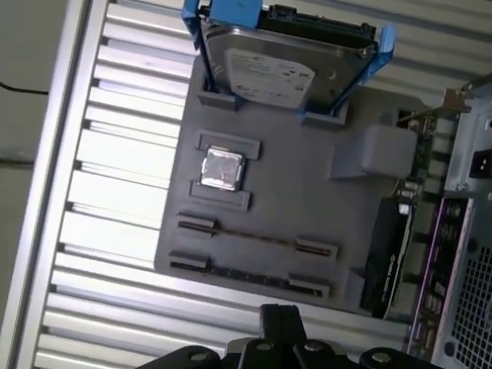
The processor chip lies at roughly 35.6 cm from the camera.
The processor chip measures 3.5 cm across.
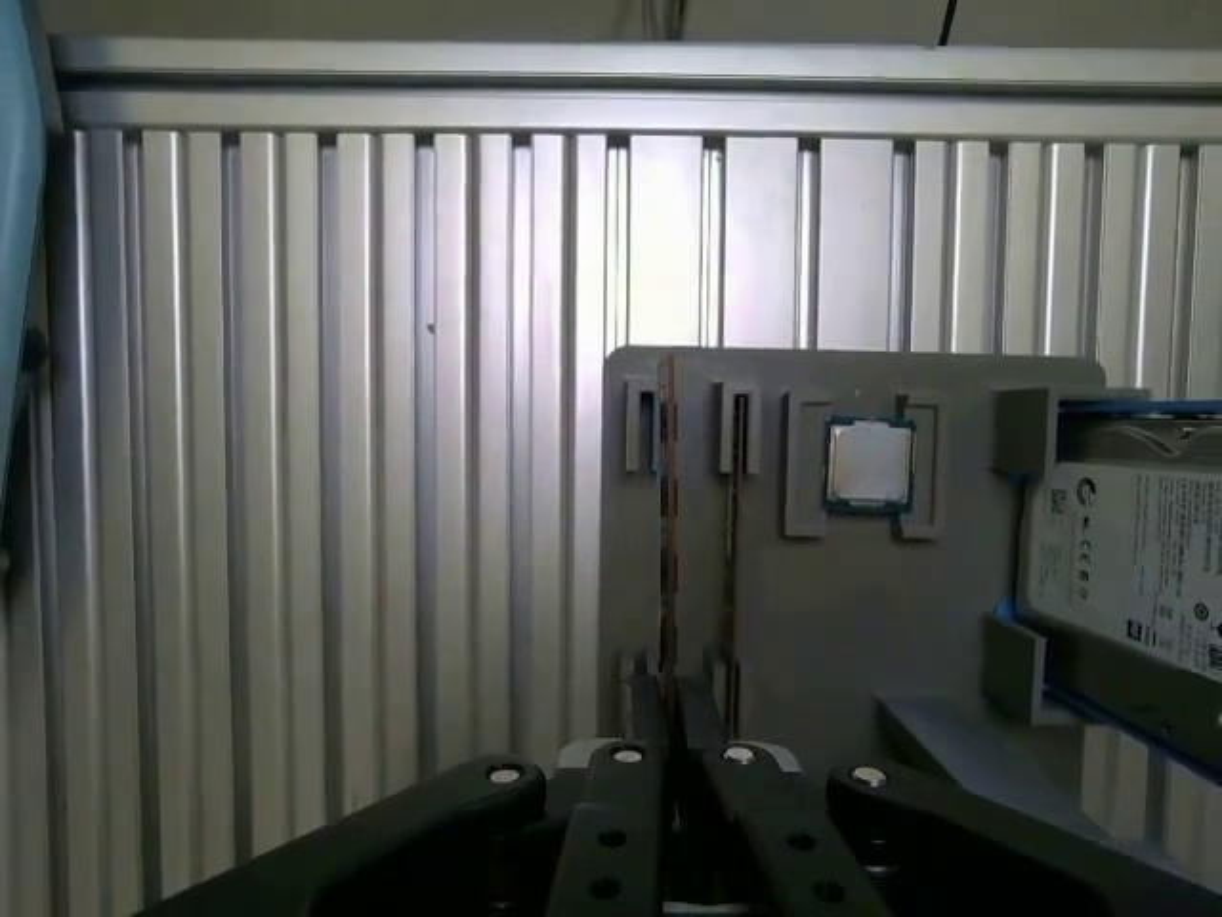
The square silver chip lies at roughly 29.8 cm from the camera.
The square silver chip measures 3.3 cm across.
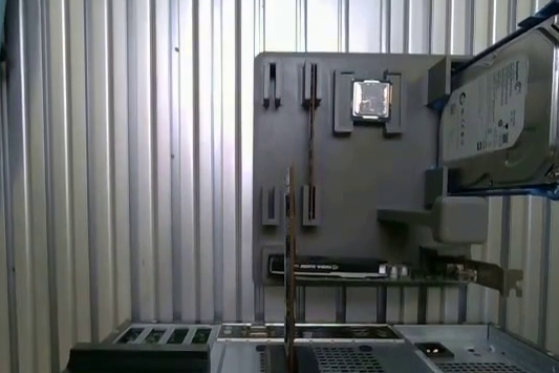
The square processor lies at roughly 36.7 cm from the camera.
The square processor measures 3.4 cm across.
